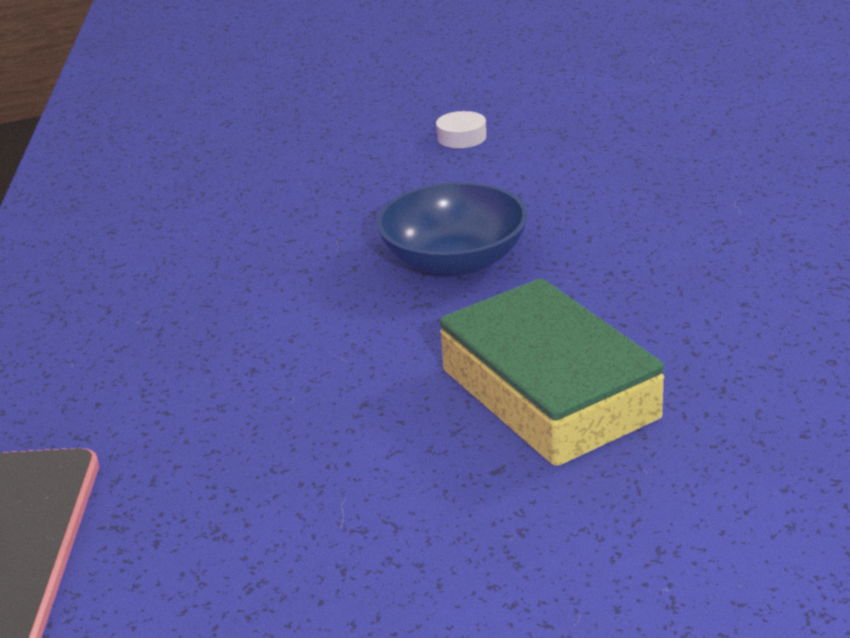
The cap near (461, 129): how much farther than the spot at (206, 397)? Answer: 22.8 cm.
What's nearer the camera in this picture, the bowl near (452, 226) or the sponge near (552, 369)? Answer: The sponge.
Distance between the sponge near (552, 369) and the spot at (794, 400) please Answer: 12.6 cm.
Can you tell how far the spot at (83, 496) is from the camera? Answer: 61.0 cm.
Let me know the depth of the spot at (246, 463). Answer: 63.3 cm.
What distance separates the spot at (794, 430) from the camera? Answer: 62.5 cm.
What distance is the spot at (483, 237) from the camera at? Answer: 79.6 cm.
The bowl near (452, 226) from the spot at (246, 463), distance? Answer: 24.0 cm.
